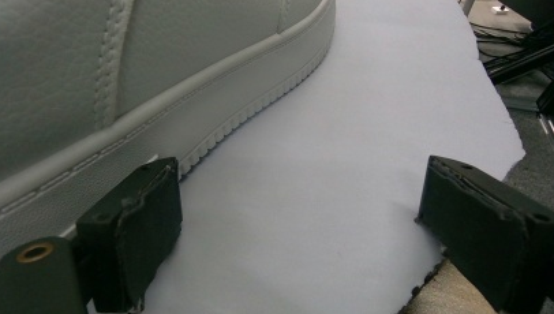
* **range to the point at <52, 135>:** 2.8 inches.
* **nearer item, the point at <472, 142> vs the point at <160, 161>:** The point at <160, 161>.
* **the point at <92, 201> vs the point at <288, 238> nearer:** The point at <92, 201>.
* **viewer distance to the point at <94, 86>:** 2.9 inches.
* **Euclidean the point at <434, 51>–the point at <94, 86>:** 7.3 inches.
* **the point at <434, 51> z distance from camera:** 7.2 inches.
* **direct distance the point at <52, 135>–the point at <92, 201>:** 0.7 inches.
